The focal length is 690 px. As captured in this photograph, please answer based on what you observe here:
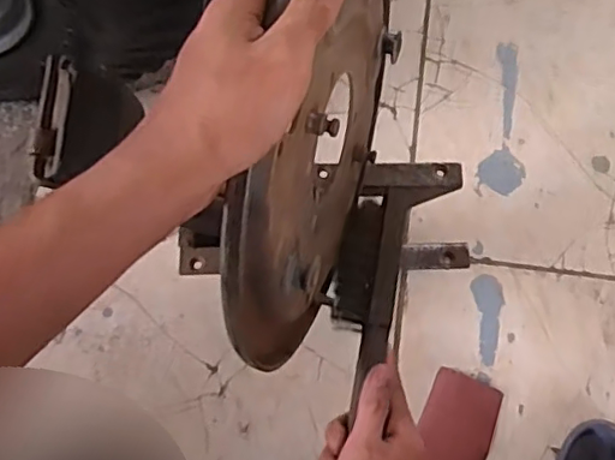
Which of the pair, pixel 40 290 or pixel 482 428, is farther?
pixel 482 428

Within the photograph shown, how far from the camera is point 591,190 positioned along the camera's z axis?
0.753m

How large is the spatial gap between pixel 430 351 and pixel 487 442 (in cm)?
10.3

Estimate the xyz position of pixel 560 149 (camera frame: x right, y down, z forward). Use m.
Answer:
(0.296, -0.093, 0.770)

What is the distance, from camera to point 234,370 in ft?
2.340

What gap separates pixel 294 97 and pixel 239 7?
0.178ft

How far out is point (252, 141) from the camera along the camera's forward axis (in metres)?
0.295

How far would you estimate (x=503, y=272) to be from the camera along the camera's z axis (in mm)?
732

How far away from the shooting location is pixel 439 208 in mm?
758

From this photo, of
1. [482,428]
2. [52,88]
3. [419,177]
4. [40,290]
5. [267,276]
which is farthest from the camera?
[482,428]

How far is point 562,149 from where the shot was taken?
770 millimetres

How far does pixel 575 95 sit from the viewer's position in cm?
79.3

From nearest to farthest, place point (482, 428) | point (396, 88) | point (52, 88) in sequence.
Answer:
point (52, 88) < point (482, 428) < point (396, 88)

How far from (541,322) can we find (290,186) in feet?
1.429

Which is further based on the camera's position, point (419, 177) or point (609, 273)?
point (609, 273)

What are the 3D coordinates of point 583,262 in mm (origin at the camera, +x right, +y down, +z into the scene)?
(302, 36, 730)

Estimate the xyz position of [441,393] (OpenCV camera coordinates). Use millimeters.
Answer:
(136, 163, 697)

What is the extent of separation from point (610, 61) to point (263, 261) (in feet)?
2.050

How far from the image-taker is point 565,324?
0.714 meters

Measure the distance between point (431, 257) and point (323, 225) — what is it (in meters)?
0.140

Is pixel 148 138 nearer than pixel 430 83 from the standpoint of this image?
Yes

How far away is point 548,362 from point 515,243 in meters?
0.129

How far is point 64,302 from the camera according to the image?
0.282 metres
